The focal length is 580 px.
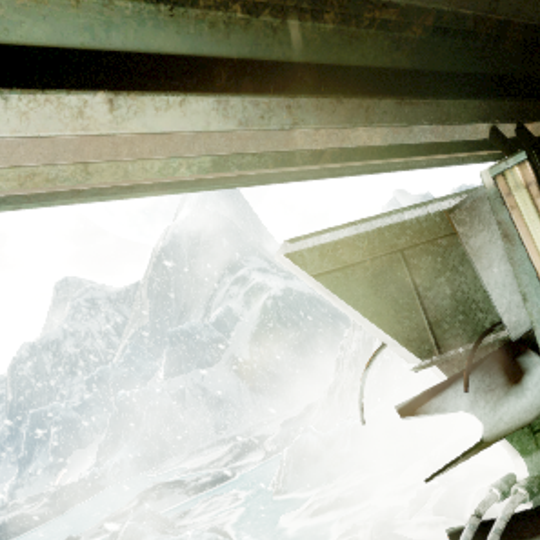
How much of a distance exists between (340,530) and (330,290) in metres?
9.84

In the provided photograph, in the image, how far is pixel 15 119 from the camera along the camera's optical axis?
1117mm

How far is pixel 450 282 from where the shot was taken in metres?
2.58

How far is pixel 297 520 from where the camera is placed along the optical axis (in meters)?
12.7

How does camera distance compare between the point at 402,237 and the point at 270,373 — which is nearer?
the point at 402,237

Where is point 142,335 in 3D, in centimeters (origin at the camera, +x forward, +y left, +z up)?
(6801, 1412, -787)

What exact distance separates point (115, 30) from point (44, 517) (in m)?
35.3

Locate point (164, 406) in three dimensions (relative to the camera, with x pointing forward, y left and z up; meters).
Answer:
(45.03, 7.96, -10.72)

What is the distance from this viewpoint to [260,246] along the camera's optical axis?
245 feet

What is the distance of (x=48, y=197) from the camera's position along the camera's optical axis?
124cm

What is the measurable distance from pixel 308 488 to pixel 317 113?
15374 millimetres

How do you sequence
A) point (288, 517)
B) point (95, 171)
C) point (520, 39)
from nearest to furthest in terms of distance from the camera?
point (95, 171)
point (520, 39)
point (288, 517)

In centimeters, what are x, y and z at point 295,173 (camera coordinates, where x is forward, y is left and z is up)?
(158, -8, 24)

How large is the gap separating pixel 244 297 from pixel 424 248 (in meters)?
56.1

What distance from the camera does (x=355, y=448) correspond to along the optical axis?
52.7 ft

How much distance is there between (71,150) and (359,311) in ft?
5.01

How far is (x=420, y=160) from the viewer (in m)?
1.85

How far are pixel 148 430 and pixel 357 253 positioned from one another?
43.0 meters

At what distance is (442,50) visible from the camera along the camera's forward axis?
1.66 metres

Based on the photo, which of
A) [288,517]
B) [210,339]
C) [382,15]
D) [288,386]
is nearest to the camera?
[382,15]

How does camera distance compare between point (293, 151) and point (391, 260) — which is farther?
point (391, 260)

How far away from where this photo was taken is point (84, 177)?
1228 mm

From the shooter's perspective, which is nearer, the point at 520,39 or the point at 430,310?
the point at 520,39
